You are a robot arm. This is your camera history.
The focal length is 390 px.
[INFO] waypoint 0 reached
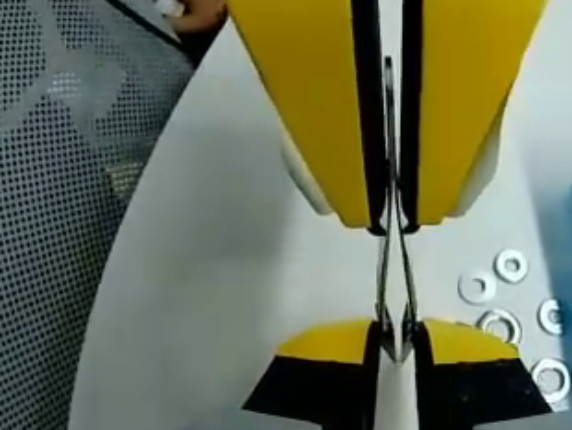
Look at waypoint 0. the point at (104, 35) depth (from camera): 8.1 inches
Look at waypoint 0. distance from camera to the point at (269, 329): 6.0 inches
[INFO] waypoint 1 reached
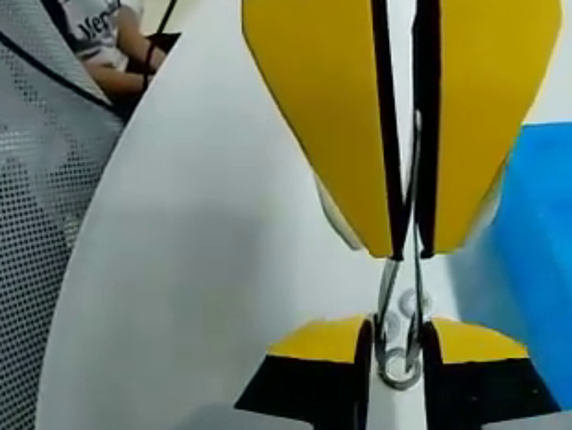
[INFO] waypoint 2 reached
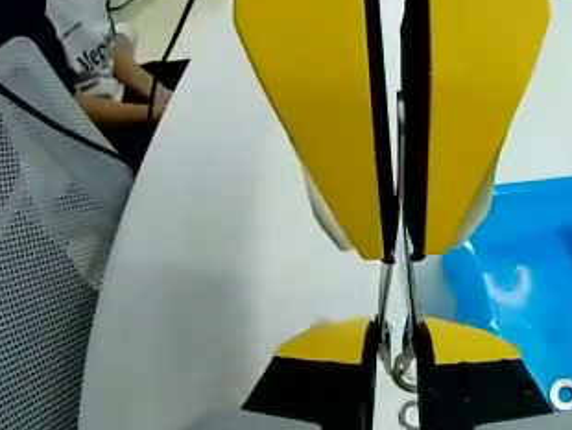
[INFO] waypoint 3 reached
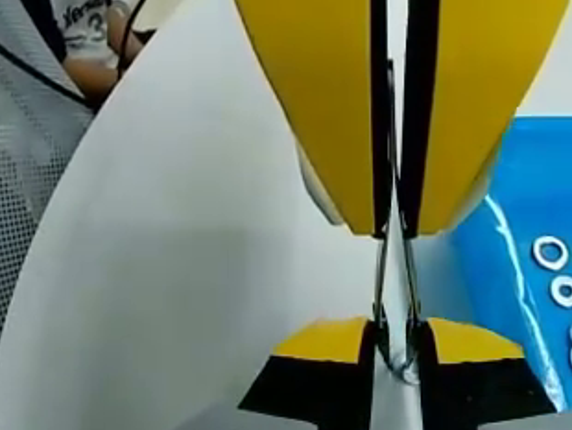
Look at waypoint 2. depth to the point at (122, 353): 8.7 inches
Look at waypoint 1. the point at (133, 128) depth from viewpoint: 10.6 inches
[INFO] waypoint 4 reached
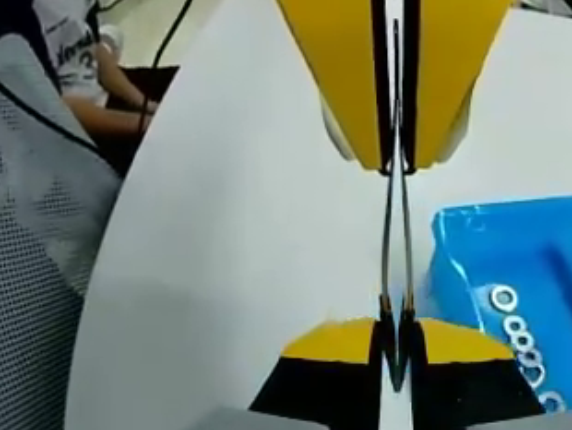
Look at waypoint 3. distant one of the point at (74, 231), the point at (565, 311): the point at (74, 231)
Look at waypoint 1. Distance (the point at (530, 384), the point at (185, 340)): 5.6 inches
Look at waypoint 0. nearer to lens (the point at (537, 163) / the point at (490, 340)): the point at (490, 340)
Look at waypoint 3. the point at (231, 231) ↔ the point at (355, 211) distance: 5.3 inches
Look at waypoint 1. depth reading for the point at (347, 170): 2.4 inches
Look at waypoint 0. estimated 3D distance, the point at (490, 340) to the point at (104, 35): 9.6 inches
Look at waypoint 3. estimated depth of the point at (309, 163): 2.4 inches
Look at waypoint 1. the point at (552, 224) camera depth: 6.7 inches
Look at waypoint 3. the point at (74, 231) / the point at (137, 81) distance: 5.6 inches
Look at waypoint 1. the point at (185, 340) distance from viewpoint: 6.7 inches
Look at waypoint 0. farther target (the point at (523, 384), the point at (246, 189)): the point at (246, 189)
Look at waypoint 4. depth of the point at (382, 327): 4.3 inches
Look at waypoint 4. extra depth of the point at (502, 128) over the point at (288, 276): 3.5 inches
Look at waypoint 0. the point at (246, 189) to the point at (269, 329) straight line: 2.8 inches
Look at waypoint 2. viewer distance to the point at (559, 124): 11.6 inches
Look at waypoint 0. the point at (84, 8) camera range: 7.4 inches
